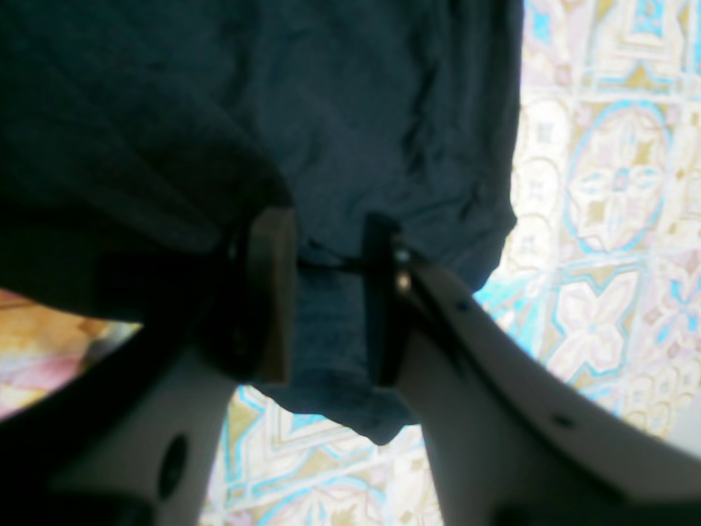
- Distance of point <344, 272> from the lens?
(a) 162 mm
(b) 343 mm
(c) 729 mm
(d) 1547 mm
- (a) 162 mm
- Quick one: point <443, 70> or point <511, 263>, which is farther out from the camera?
(a) point <443, 70>
(b) point <511, 263>
- (b) point <511, 263>
- Distance from point <443, 70> to point <297, 195>?
(a) 37 mm
(b) 74 mm
- (b) 74 mm
- How much is the distance from point <208, 85> to point <344, 272>?
(a) 318 mm
(b) 160 mm
(c) 81 mm
(d) 631 mm
- (c) 81 mm
- Measure point <247, 130> to point <511, 263>, straight line.
(a) 261 mm
(b) 88 mm
(c) 152 mm
(d) 51 mm
- (c) 152 mm
